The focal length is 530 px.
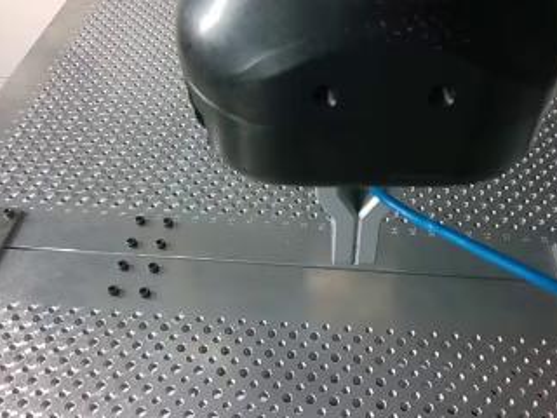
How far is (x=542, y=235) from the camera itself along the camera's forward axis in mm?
555

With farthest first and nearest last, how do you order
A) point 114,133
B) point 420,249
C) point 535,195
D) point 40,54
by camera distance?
point 40,54 → point 114,133 → point 535,195 → point 420,249

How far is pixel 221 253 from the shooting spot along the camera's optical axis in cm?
55.5

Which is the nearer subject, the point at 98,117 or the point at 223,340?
the point at 223,340

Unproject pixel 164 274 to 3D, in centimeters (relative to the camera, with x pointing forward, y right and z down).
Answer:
(53.9, -11.4, 6.6)

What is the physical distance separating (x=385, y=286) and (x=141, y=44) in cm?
54.7

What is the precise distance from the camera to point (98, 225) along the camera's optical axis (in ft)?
1.92

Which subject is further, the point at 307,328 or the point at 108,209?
the point at 108,209

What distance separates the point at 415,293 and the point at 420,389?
3.90 inches

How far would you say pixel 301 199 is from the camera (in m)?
0.60

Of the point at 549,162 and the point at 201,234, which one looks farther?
the point at 549,162

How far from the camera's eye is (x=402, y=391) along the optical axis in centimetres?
44.6

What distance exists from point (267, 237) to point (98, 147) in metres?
0.26

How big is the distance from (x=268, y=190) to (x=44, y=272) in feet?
0.81

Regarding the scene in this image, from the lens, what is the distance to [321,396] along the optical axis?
0.45 meters

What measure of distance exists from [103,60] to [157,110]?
5.96 inches

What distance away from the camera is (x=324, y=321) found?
0.49 metres

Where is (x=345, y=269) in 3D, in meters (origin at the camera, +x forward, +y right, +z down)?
(0.536, 0.069, 0.062)

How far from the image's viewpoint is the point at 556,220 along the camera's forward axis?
1.869ft

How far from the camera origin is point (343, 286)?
20.52 inches

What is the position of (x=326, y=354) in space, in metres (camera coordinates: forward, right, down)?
(0.472, 0.043, 0.131)

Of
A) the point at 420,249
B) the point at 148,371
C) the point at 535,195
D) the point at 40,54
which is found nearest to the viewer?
the point at 148,371

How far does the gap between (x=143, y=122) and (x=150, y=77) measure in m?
0.10
